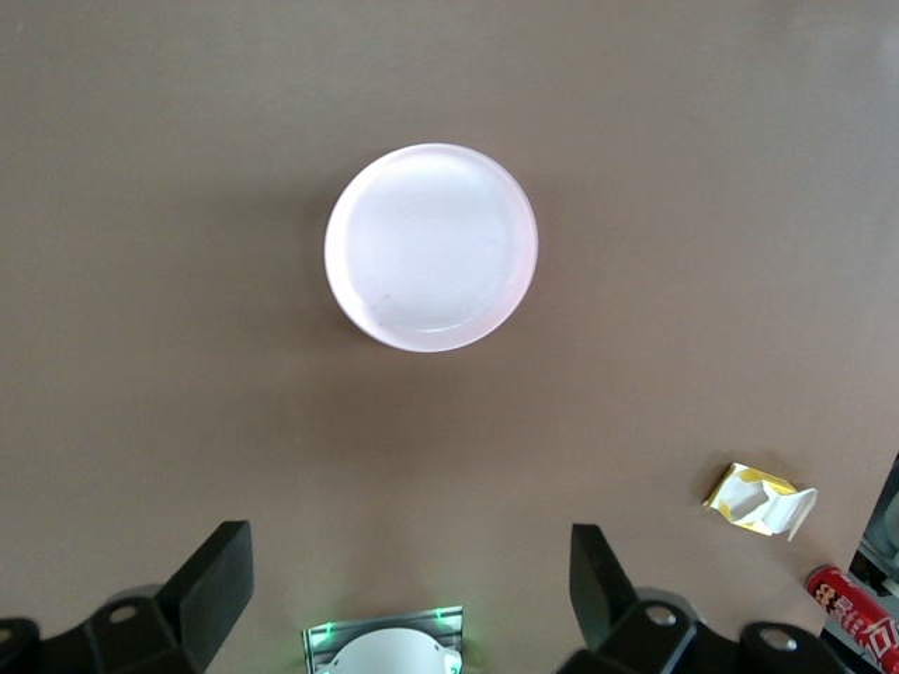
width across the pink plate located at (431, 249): 18.7cm
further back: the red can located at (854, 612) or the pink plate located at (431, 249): the red can
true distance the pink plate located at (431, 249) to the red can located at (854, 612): 73.3cm
